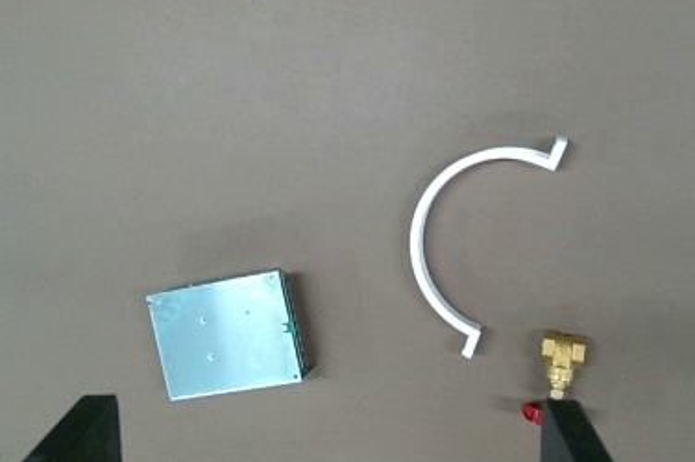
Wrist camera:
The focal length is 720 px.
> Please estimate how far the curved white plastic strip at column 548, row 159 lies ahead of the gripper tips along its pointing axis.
16.5 inches ahead.
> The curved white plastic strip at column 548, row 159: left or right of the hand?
Hmm, right.
